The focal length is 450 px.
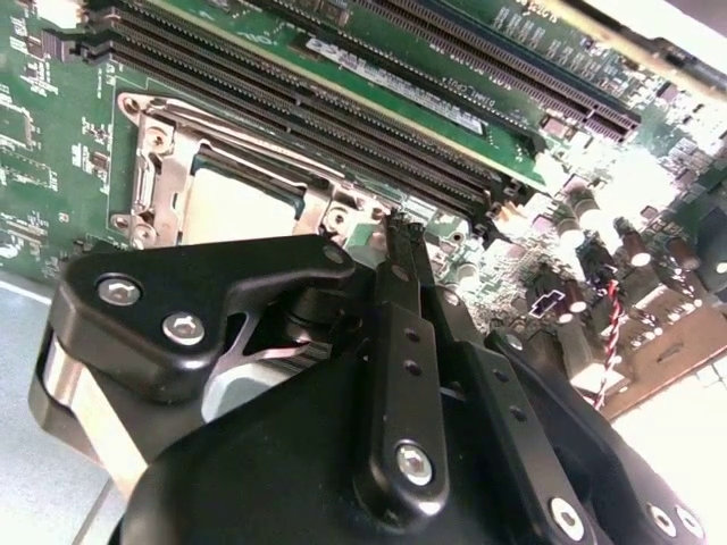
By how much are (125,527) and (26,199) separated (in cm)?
19.0

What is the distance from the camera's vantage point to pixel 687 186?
14.8 cm

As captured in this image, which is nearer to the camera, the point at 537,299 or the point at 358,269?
the point at 358,269

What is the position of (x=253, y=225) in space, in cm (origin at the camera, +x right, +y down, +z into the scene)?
(-4.2, -1.7, 17.3)

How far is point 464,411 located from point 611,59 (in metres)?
0.110

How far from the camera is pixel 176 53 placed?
0.137m

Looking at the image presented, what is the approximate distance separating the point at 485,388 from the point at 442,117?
74 millimetres

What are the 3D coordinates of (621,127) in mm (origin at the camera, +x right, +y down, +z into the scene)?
(76, -42, 131)

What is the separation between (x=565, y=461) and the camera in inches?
3.70

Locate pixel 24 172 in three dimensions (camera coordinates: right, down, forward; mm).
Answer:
(-137, -40, 180)

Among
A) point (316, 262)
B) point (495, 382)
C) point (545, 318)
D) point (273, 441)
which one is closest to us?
point (273, 441)

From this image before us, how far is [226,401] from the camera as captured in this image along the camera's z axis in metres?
0.228

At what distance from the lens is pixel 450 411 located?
8.6cm

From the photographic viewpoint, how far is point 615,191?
153 millimetres

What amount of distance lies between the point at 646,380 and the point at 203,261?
0.539ft

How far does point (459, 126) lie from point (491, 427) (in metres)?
0.080

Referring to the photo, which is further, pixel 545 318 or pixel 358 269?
pixel 545 318

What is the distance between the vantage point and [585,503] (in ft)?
0.283

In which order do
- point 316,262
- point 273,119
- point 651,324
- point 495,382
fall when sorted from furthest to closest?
1. point 651,324
2. point 273,119
3. point 316,262
4. point 495,382

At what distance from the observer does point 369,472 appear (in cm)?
6.1

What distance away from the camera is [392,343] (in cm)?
8.6

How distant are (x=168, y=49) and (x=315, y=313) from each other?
3.72 inches

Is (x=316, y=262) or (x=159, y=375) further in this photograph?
(x=316, y=262)
